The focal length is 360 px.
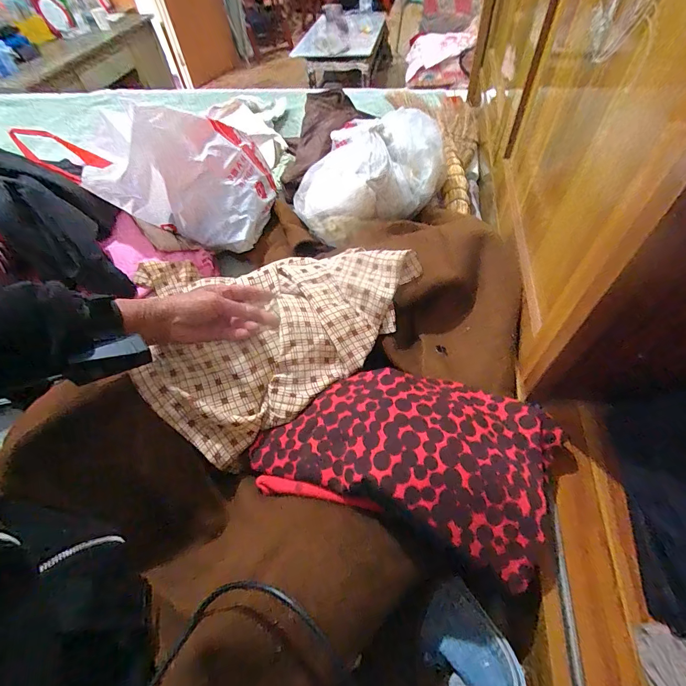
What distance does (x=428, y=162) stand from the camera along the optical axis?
26.37 inches

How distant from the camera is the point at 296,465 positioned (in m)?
0.418

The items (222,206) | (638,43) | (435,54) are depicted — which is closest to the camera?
(638,43)

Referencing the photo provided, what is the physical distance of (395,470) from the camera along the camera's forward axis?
1.202 feet

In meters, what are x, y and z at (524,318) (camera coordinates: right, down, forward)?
(0.253, -0.035, 0.503)

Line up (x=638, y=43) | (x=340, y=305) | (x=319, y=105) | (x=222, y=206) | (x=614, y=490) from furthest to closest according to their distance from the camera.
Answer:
(x=319, y=105) → (x=222, y=206) → (x=340, y=305) → (x=614, y=490) → (x=638, y=43)

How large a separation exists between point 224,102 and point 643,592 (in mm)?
1407

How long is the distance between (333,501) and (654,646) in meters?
0.307

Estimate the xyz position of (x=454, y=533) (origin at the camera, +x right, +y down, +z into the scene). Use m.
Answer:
(0.108, 0.185, 0.351)

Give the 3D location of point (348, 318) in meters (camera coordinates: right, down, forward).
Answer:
(0.008, -0.035, 0.526)

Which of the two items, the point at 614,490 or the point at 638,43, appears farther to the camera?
the point at 614,490

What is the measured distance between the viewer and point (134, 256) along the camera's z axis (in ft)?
2.268

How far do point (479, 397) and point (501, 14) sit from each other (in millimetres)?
1148

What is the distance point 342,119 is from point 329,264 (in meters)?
0.475

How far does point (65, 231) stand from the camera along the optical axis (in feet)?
1.963

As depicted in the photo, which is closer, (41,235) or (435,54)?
(41,235)

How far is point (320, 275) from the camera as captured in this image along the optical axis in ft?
1.838

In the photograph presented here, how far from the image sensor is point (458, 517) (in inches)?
13.79

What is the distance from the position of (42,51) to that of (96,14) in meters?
0.547

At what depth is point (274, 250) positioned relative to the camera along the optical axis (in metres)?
0.696

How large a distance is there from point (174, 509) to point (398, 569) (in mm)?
267

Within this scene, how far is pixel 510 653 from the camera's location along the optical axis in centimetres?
36.1

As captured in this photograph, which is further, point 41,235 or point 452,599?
point 41,235
